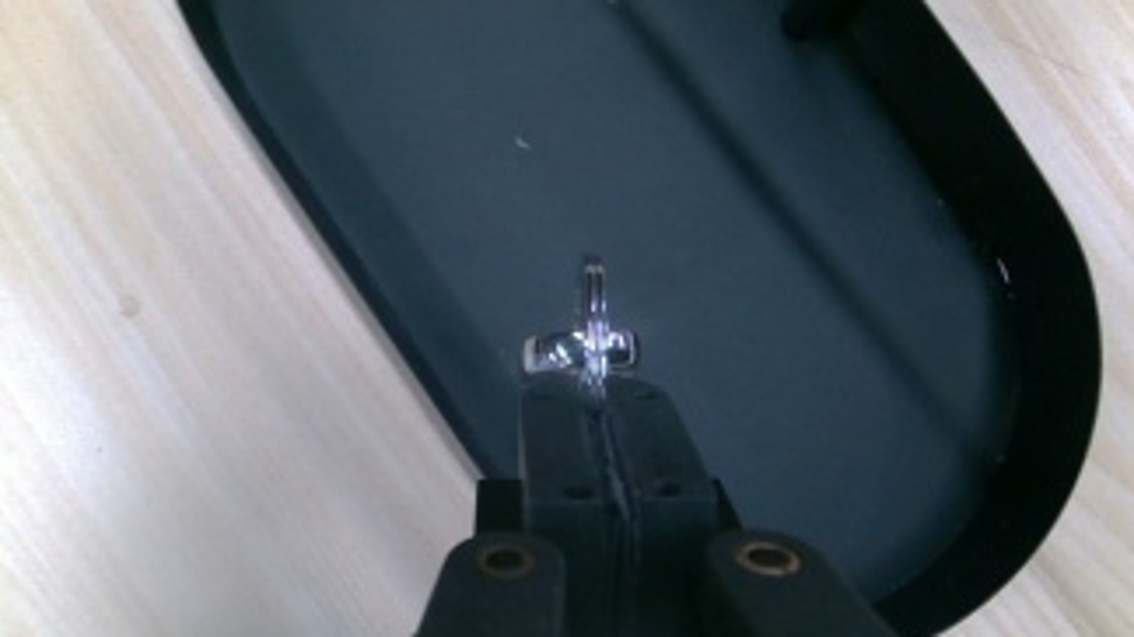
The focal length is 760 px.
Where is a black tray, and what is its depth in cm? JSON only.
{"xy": [512, 124], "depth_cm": 21.8}
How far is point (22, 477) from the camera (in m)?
0.217
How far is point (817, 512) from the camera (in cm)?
21.5
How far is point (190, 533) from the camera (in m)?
0.217
